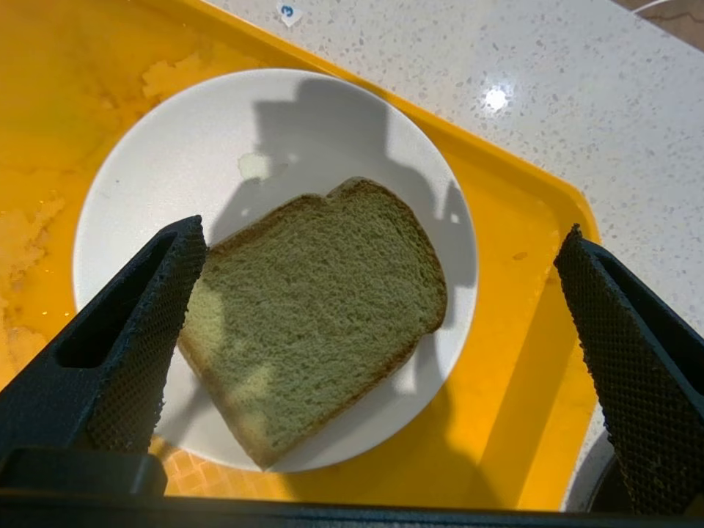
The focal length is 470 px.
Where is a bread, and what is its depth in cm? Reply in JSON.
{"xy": [317, 303], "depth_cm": 23.1}
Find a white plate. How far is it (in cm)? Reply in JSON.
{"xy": [255, 140], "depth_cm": 23.9}
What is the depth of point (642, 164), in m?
0.30
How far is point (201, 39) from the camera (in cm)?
24.2
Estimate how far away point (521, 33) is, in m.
0.28
